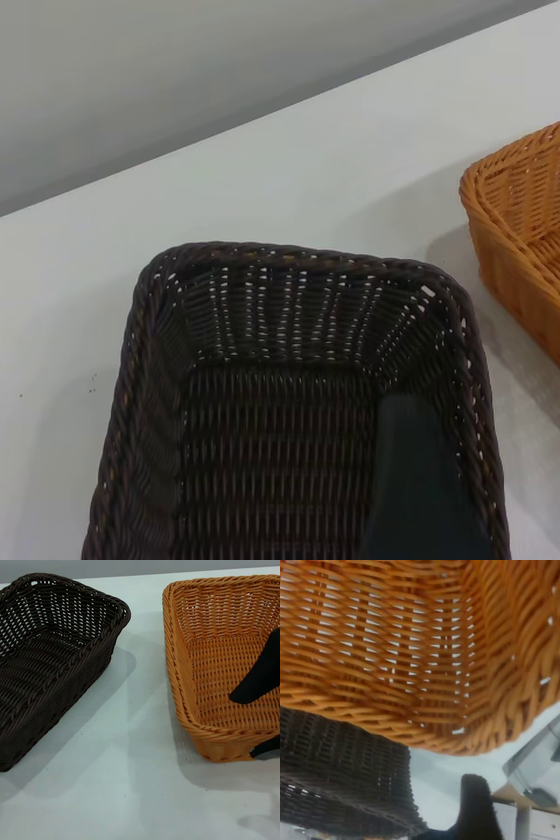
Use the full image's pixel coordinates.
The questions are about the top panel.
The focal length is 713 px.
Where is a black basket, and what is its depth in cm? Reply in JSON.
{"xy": [301, 408], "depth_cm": 48.9}
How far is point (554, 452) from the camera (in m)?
0.492
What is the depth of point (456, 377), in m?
0.414
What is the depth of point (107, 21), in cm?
58.5
